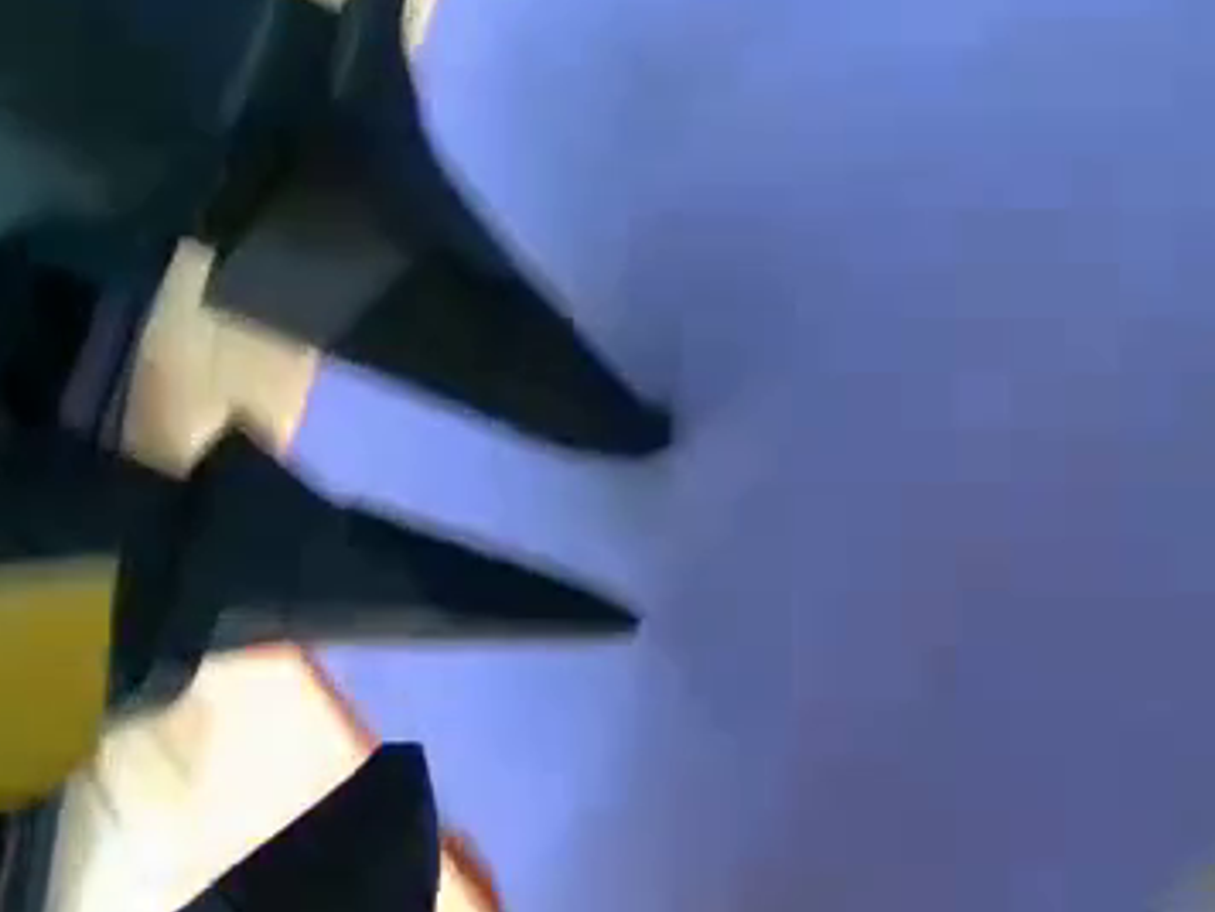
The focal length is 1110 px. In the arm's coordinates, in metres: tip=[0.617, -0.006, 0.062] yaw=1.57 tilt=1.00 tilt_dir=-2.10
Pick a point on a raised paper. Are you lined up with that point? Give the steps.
Raised paper: pixel (998, 674)
Spot straight below the gripper: (934, 776)
Error right in the image: about 0.009 m
Error up in the image: about 0.013 m
Image right, in the arm's axes = (cos(yaw), sin(yaw)) = (cos(1.57), sin(1.57)) = (0.001, 1.000)
Image up, in the arm's axes = (-sin(yaw), cos(yaw)) = (-1.000, 0.001)
Move = error right * image right + error up * image up = 0.009 * (0.001, 1.000) + 0.013 * (-1.000, 0.001) = (-0.013, 0.009) m
Goal = tip + move = (0.617, -0.006) + (-0.013, 0.009) = (0.604, 0.003) m
Distance to move = sqrt((-0.013)^2 + 0.009^2) = 0.016 m
Lined up (within 0.02 m)? 0.016 < 0.02, so yes
